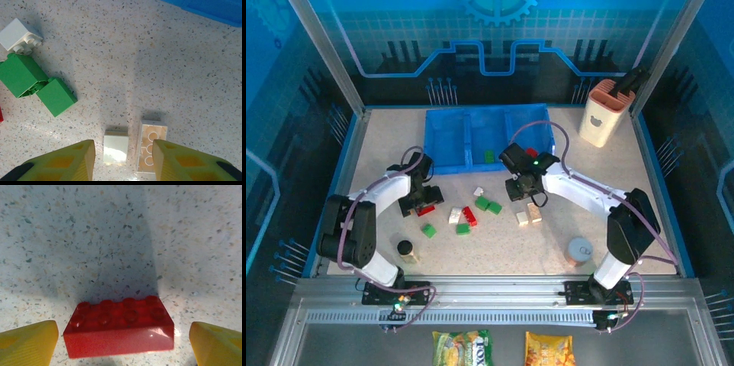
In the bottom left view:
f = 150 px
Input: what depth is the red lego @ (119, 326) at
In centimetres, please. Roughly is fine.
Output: 8 centimetres, roughly.
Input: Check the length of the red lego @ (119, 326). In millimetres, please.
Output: 62 millimetres, roughly.
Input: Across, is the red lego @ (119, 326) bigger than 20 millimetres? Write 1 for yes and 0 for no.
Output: 1
